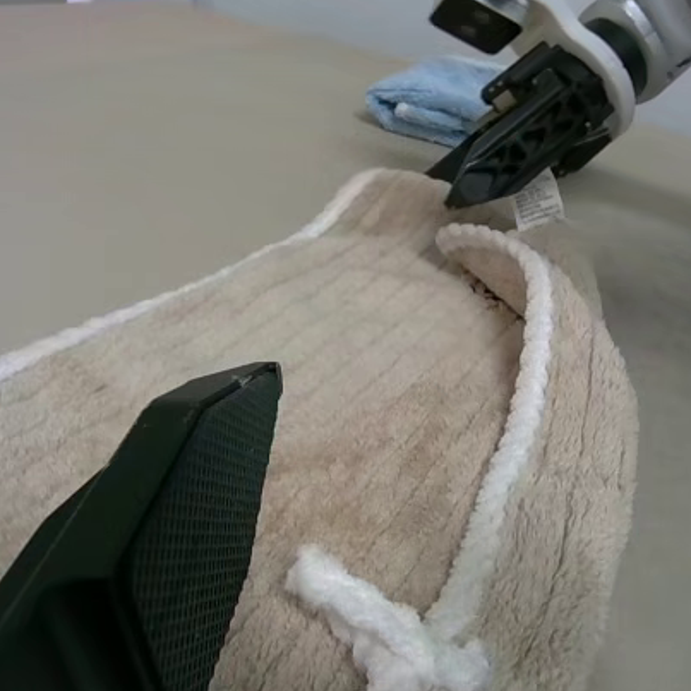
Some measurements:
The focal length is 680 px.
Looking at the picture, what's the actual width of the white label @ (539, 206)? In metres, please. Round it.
0.02
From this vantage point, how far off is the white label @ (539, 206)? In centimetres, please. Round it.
33
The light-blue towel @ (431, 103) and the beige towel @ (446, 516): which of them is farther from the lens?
light-blue towel
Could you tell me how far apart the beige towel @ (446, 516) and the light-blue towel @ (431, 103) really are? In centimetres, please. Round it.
38
